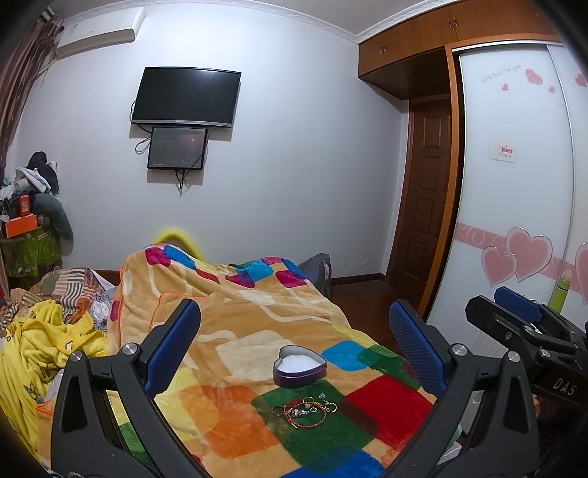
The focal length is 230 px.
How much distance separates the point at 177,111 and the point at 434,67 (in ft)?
6.291

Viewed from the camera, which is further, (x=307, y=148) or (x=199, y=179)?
(x=307, y=148)

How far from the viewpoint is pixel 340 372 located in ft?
1.263

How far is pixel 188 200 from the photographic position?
4.780ft

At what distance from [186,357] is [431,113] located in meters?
2.496

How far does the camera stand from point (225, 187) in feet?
5.065

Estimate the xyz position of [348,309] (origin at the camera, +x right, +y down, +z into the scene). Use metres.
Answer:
(0.454, 0.602, 1.773)

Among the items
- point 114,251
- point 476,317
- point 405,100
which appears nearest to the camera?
point 476,317

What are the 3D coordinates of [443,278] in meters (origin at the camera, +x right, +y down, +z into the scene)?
(0.888, 0.246, 1.123)

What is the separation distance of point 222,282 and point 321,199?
4.101 feet

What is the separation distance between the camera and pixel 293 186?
175.1cm

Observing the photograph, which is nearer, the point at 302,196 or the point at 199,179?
the point at 199,179

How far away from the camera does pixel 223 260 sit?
5.497 ft

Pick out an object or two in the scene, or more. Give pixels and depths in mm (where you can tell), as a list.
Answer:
- purple heart-shaped tin [300,367]: 380 mm
- wardrobe doors [515,221]
- TV [186,96]: 1179 mm
- patchwork blanket [239,353]: 421 mm

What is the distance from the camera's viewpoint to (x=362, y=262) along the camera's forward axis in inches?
89.93

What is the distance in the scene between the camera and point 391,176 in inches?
84.79

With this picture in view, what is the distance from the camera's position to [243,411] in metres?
0.254

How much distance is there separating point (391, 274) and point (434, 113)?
175.6 cm
